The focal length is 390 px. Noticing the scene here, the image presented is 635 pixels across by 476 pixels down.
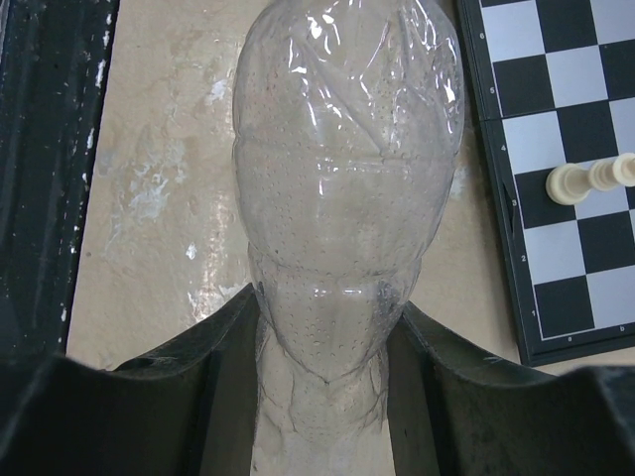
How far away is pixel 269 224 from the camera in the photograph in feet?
0.278

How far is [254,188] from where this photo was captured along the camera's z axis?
85 millimetres

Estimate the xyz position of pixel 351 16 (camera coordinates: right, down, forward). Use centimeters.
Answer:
(0.5, -4.4, 7.5)

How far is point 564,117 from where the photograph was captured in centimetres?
24.5

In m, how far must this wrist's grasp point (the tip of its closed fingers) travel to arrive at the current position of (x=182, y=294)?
0.141

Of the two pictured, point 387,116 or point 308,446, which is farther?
point 308,446

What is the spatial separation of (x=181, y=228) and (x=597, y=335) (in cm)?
27.7

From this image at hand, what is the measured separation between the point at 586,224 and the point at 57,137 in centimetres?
34.4

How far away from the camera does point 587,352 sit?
0.244 metres

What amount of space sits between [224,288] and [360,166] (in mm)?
198

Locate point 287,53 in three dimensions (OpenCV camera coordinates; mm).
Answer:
(-7, -37, 75)

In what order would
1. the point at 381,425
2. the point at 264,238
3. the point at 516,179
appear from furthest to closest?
the point at 516,179 → the point at 381,425 → the point at 264,238

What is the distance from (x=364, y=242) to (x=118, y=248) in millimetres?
223

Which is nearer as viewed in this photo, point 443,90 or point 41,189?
point 443,90

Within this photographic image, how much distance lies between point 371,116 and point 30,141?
10.43 inches

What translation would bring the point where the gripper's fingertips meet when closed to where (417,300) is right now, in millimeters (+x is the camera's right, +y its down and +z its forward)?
(63, 20, 112)

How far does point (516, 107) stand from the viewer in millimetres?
244

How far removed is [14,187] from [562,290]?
35.4cm

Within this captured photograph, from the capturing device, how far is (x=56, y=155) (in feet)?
0.815

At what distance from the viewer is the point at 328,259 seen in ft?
0.274

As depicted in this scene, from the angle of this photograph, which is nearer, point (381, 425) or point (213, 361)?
point (213, 361)

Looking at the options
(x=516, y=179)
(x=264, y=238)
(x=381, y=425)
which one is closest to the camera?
(x=264, y=238)

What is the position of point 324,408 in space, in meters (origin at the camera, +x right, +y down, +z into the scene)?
(0.000, 0.042, 0.100)

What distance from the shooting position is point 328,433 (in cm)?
10.4

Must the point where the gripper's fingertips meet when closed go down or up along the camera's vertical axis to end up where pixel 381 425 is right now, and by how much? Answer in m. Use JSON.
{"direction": "down", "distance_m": 0.036}

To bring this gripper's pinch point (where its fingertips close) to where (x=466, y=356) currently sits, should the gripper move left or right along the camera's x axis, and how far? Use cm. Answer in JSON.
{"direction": "right", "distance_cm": 2.9}

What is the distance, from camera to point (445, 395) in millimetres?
63
